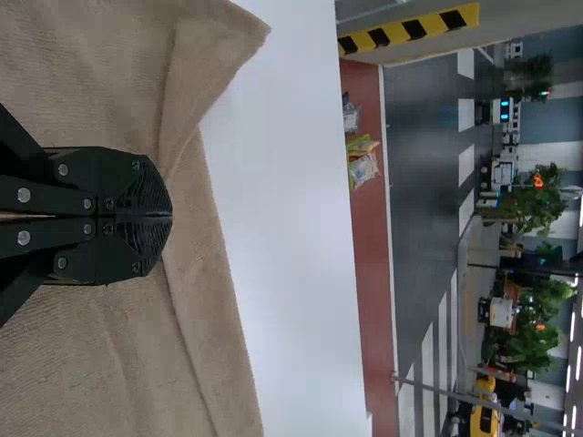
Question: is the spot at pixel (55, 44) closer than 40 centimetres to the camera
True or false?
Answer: true

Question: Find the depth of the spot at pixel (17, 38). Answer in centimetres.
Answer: Roughly 18.8 centimetres.

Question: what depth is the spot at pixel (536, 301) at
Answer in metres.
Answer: The spot at pixel (536, 301) sits about 11.286 metres away.

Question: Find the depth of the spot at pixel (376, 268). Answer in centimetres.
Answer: Depth: 295.3 centimetres.

